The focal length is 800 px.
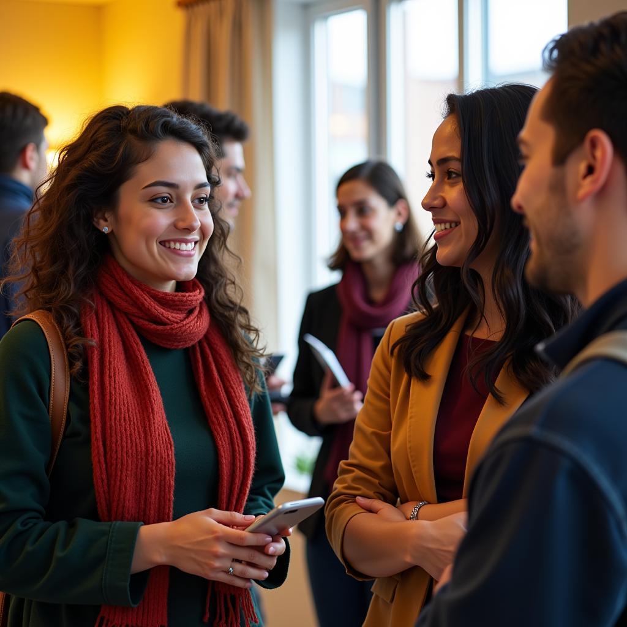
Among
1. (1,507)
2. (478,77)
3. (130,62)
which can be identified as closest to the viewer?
(1,507)

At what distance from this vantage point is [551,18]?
326 centimetres

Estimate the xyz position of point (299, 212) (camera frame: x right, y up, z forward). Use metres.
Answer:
(-0.08, 0.58, 4.57)

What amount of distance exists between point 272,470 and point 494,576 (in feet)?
3.73

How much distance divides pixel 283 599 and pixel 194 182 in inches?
115

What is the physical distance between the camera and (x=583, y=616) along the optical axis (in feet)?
2.88

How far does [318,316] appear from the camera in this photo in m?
3.07

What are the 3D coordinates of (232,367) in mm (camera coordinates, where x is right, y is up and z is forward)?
(-196, -131, 1931)

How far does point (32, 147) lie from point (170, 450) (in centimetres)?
186

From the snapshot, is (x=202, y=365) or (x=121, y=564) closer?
(x=121, y=564)

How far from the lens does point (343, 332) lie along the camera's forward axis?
2.97m

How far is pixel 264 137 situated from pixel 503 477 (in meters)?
3.71

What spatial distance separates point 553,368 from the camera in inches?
62.7

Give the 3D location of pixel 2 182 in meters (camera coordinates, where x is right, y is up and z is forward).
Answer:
(-1.15, 0.48, 2.95)

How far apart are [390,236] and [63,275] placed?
1.53 m

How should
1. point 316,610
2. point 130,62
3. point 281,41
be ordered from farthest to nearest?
point 130,62
point 281,41
point 316,610

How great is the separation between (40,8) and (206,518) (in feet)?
16.9

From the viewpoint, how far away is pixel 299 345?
3051 millimetres

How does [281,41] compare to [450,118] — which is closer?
[450,118]

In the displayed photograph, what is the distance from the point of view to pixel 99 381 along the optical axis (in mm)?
1707

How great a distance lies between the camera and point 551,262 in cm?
104

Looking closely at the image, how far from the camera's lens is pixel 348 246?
302 cm

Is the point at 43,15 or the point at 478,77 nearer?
the point at 478,77
